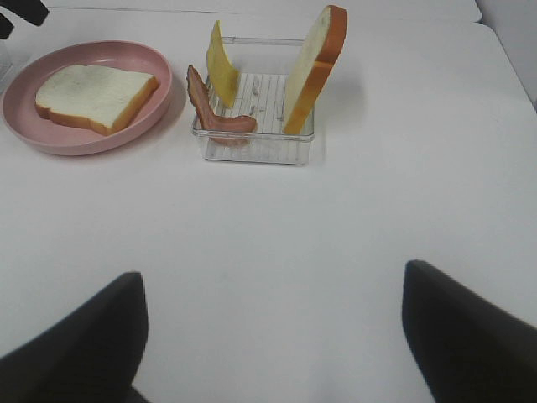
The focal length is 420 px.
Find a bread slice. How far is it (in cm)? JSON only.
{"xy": [99, 98], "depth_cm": 51.6}
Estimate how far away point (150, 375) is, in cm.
33.5
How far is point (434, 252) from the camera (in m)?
0.403
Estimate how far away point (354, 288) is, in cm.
37.9
